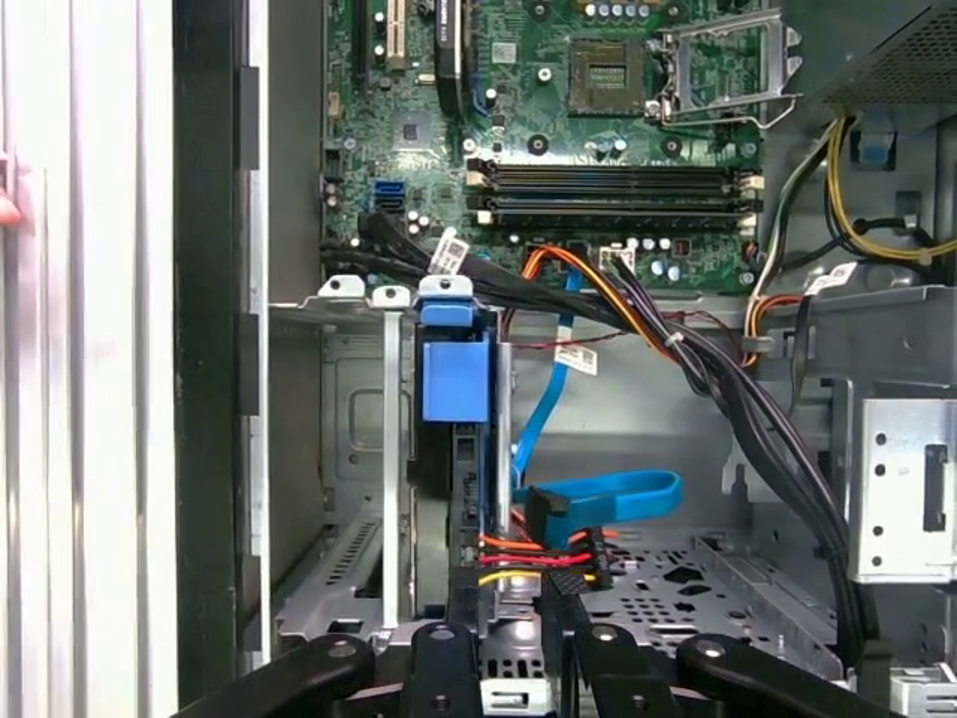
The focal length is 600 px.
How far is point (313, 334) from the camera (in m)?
0.32
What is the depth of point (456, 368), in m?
0.20
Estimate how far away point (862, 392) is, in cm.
24.4
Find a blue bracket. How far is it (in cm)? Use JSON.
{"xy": [562, 507], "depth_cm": 15.6}
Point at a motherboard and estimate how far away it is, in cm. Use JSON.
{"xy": [500, 120], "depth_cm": 33.4}
